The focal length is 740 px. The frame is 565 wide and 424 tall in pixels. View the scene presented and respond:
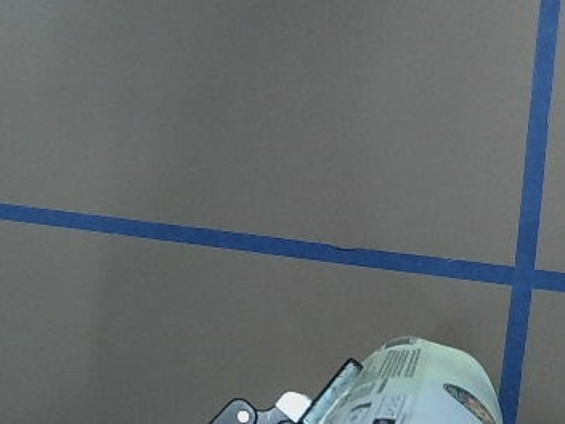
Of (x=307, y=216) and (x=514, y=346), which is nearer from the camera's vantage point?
(x=514, y=346)

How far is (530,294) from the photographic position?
15.24 inches

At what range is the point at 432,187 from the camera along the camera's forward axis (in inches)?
15.88

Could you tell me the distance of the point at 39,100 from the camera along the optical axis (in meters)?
0.465

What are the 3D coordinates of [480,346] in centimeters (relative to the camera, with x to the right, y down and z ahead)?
(10.4, 7.1, 39.1)

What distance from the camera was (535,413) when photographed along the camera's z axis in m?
0.382

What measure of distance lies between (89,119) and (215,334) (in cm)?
15.4

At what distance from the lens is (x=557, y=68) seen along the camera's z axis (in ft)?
1.289

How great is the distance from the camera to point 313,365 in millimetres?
411

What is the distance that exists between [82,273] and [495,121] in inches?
10.03

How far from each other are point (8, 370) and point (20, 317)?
0.034m

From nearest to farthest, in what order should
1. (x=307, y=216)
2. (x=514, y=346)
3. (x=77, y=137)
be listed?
1. (x=514, y=346)
2. (x=307, y=216)
3. (x=77, y=137)

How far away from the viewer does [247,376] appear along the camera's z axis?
419 mm

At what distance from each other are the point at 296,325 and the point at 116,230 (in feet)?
0.407

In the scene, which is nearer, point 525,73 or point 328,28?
point 525,73

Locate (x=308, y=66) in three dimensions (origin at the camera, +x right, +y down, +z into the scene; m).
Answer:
(0.015, -0.082, 0.425)

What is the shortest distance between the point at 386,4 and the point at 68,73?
0.198 meters

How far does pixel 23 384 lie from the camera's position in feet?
1.483

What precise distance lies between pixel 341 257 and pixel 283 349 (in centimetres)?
6.1

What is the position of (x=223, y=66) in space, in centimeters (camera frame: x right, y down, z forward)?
(-3.4, -8.5, 43.7)

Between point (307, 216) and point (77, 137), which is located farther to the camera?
point (77, 137)

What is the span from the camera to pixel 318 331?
0.412m

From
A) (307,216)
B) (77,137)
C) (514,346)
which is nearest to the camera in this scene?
(514,346)
